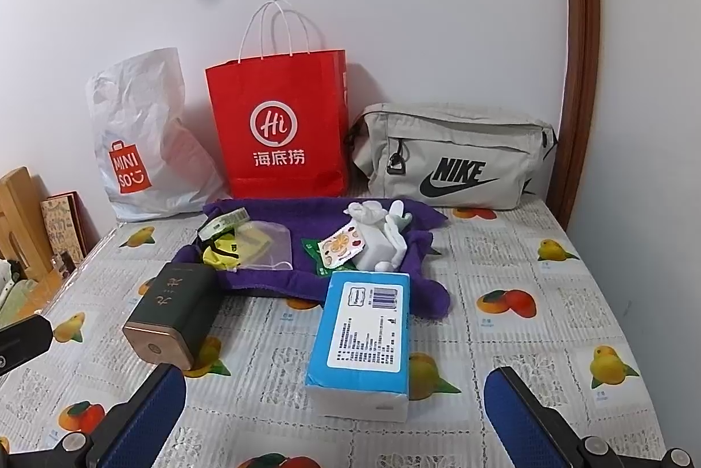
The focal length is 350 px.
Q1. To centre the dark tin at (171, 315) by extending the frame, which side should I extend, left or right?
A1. Left

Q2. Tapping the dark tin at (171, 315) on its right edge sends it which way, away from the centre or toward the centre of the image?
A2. Away from the centre

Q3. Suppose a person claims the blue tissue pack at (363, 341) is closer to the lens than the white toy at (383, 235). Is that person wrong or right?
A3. Right

